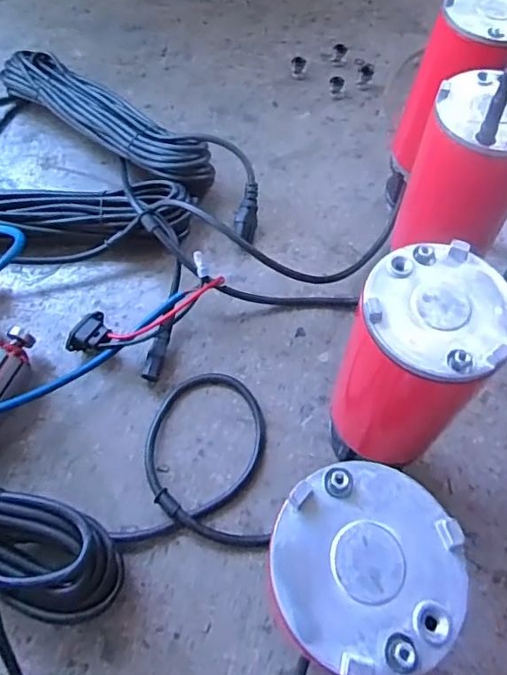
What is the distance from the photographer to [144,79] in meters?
0.710

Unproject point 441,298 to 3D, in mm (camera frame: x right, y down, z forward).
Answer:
(95, -22, 288)

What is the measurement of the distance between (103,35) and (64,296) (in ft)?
1.423

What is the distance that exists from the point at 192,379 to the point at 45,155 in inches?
13.83

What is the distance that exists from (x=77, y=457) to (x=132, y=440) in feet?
0.158

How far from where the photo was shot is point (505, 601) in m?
0.453

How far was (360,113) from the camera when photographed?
2.215 feet

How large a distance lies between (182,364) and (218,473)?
103 mm

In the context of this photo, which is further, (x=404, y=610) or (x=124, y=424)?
(x=124, y=424)

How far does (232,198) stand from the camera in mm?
623

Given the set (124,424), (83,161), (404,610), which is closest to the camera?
(404,610)

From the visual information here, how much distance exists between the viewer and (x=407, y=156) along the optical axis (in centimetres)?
52.8

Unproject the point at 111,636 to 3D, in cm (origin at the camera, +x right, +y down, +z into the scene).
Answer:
(-10.4, 21.1, 44.9)

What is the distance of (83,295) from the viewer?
1.866ft

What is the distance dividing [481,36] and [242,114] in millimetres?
348

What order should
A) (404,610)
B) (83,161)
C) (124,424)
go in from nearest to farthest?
(404,610), (124,424), (83,161)

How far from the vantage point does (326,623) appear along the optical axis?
232 mm

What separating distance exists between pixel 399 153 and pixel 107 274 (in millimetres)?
319

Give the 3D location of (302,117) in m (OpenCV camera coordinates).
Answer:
(0.062, -0.279, 0.674)

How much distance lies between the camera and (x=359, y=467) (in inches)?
10.05

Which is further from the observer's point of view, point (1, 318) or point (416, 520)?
point (1, 318)

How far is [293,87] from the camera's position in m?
0.698
